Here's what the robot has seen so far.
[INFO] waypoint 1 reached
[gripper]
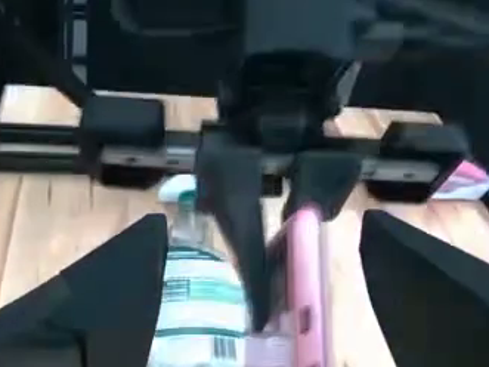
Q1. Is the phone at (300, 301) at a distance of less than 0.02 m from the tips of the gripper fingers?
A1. No.

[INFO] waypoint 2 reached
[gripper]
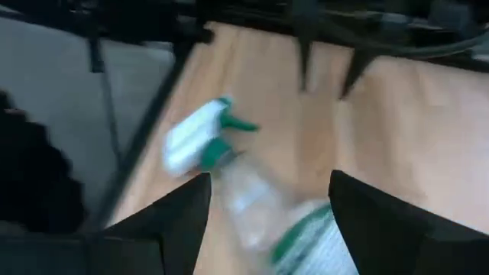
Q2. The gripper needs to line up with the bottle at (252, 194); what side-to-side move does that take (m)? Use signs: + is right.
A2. -0.004

